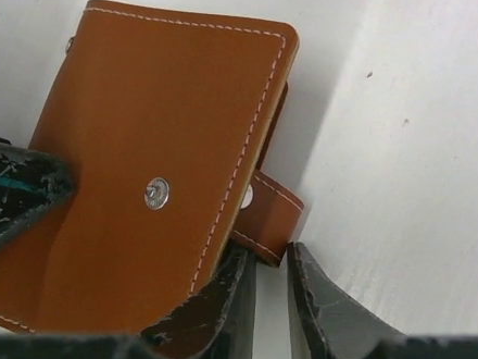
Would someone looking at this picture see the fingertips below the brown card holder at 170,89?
Yes.
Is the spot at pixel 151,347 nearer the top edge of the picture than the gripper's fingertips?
No.
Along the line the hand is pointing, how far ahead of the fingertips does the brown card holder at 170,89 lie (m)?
That'd be 0.023 meters.
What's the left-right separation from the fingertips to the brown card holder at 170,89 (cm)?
2.7 centimeters left to line up with the brown card holder at 170,89.
